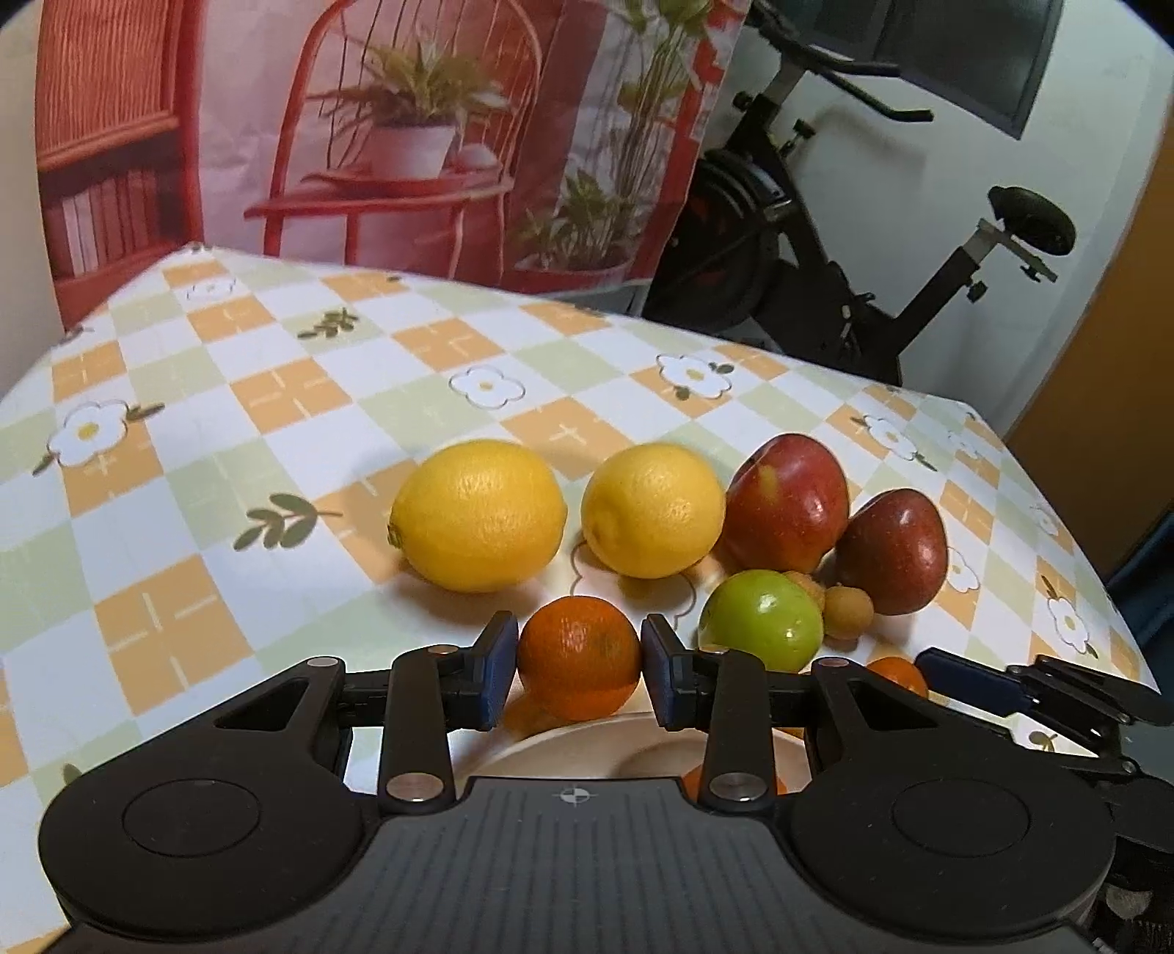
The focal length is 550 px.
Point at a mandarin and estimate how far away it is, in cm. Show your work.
Pixel: (580, 657)
Endpoints: (578, 596), (578, 721)
Size in pixels = 721 − 596 = 125 px
True size ≈ 3.4 cm
Distance = focal length × true size / size in pixels = 550 × 3.4 / 125 = 15.0 cm
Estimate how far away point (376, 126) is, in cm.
58.7
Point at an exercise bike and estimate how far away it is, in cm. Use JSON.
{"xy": [800, 269], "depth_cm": 111.7}
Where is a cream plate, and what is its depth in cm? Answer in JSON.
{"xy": [580, 749], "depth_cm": 15.2}
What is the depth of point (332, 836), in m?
0.048
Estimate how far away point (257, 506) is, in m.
0.210
